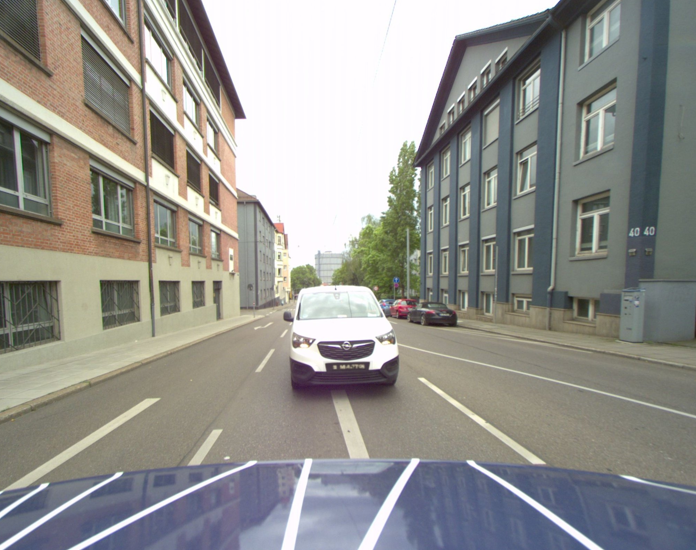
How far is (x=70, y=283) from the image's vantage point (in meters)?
7.66

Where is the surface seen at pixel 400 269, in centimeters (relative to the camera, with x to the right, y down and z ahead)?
(711, -69, 4780)

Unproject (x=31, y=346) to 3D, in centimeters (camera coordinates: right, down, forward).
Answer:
(-783, 174, 674)

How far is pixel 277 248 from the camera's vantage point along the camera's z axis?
205 feet

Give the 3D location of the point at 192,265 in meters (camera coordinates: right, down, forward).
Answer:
(-8.67, -0.51, 16.57)

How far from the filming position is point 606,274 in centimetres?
1250

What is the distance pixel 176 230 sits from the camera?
15001 millimetres

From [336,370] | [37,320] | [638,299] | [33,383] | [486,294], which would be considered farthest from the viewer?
[486,294]

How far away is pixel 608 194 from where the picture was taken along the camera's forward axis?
41.9 ft

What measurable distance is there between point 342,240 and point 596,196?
2029 inches

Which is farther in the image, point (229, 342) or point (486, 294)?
point (486, 294)

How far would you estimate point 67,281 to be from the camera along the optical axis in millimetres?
7536

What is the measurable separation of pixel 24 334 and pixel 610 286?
17565mm

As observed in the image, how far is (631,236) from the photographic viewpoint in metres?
11.5

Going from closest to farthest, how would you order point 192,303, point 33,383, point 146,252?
point 33,383 → point 146,252 → point 192,303

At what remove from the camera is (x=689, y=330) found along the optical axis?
34.8 ft

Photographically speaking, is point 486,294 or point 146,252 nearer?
point 146,252

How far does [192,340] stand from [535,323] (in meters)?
15.2

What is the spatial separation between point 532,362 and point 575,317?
7058 millimetres

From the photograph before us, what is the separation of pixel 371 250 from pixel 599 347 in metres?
40.2

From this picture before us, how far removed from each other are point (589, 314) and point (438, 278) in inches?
532

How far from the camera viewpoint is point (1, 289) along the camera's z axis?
585cm

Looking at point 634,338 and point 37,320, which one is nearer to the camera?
point 37,320
